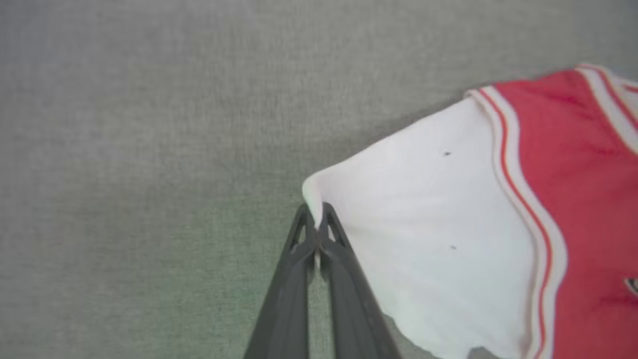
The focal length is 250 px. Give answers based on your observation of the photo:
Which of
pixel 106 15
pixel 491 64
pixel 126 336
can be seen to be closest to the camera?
pixel 126 336

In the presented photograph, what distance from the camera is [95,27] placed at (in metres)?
0.14

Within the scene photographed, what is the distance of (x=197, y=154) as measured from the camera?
0.14 meters

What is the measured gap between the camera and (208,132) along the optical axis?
0.453 ft

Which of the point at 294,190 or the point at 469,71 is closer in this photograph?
the point at 294,190

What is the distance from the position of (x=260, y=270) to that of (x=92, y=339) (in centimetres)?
9.5

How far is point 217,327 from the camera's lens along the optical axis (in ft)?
0.42

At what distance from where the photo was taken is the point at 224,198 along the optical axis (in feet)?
0.44

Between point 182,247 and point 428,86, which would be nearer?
point 182,247

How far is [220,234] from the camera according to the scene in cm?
13.2

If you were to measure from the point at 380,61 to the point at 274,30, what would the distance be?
6.9cm

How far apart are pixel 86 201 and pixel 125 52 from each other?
89 mm

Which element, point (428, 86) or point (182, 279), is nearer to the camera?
point (182, 279)

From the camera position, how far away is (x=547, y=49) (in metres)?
0.18

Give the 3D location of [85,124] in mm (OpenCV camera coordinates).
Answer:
(-131, -28, 133)

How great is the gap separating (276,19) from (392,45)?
0.08 m

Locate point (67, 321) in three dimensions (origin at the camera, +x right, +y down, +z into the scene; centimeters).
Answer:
(-13.2, 7.8, 12.1)

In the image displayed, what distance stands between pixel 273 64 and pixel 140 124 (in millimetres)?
84

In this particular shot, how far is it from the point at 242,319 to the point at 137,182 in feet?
0.31

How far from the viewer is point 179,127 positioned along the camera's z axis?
0.14 meters

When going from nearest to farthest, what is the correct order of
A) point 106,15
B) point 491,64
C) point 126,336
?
point 126,336 < point 106,15 < point 491,64

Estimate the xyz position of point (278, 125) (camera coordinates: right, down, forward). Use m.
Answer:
(-0.022, -0.028, 0.142)

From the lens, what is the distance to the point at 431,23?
0.545 feet
